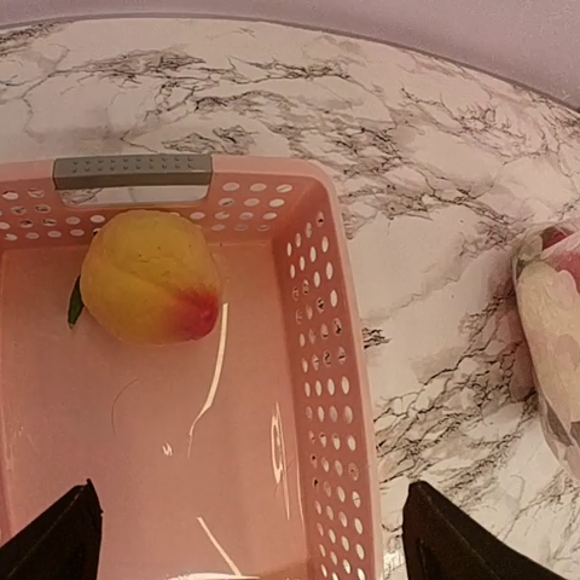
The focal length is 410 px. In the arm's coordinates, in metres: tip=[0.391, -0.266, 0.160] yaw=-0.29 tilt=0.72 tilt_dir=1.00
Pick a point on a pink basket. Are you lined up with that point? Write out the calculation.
Pink basket: at (224, 446)
Going straight down, the gripper lands at: (193, 447)
Offset right in the picture ≈ 0.020 m
Offset up in the picture ≈ 0.001 m
Picture right, in the arm's axes = (cos(yaw), sin(yaw)) = (cos(-0.29), sin(-0.29)) = (0.958, -0.286)
Picture up, in the arm's axes = (-sin(yaw), cos(yaw)) = (0.286, 0.958)
Move = offset right × picture right + offset up × picture up = 0.020 × (0.958, -0.286) + 0.001 × (0.286, 0.958) = (0.019, -0.005) m
New position = tip + move = (0.391, -0.266) + (0.019, -0.005) = (0.410, -0.271) m
Distance to move = √(0.019² + (-0.005)²) = 0.01965 m
Lined up (within 0.02 m)? 0.01965 < 0.02, so yes
